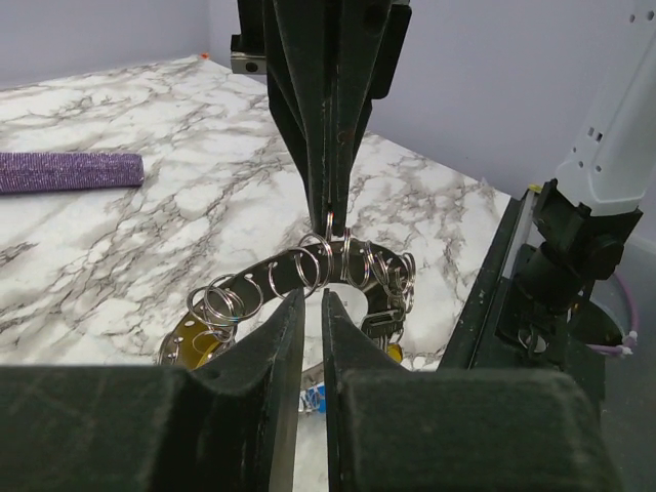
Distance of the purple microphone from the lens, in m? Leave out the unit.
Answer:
0.424
